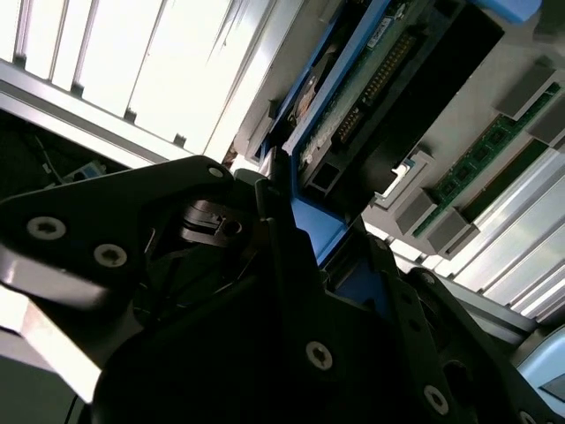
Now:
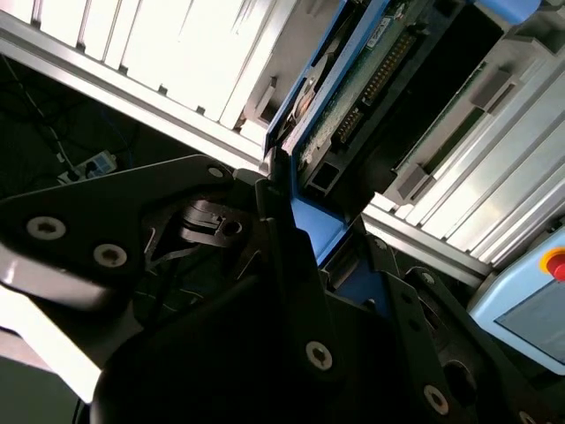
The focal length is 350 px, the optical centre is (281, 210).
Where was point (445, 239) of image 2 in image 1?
[481, 292]
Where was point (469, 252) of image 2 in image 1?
[509, 305]
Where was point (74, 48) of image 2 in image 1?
[11, 61]
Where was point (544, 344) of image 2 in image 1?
out of view
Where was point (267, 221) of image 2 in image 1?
on the gripper
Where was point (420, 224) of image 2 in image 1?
[453, 275]
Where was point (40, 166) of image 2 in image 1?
[25, 176]
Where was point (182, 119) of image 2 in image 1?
[156, 152]
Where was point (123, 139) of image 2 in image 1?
hidden
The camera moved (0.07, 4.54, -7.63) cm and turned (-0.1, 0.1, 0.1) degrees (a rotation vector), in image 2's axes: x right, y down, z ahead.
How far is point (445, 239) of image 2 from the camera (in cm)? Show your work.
In image 1: (481, 292)
Lens distortion: small
Without the rotation = (481, 292) rotated by (0.1, -0.1, -0.1) degrees = (480, 291)
Disparity in y = 291 - 239 = 52 px
Pixels from centre = 291 - 210 = 81 px
Depth = (focal length · move down - pixels from centre · move ahead) / disparity = (350 · 4.54 - 81 · (-7.63)) / 52 = (1589 - (-618.03)) / 52 = 2207.03 / 52 = 42.4 cm
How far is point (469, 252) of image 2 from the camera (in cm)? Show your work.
In image 1: (509, 305)
Lens distortion: small
Without the rotation = (509, 305) rotated by (0.1, -0.1, -0.1) degrees = (508, 304)
Disparity in y = 304 - 252 = 52 px
Pixels from centre = 304 - 210 = 94 px
Depth = (focal length · move down - pixels from centre · move ahead) / disparity = (350 · 4.54 - 94 · (-7.63)) / 52 = (1589 - (-717.22)) / 52 = 2306.22 / 52 = 44.4 cm
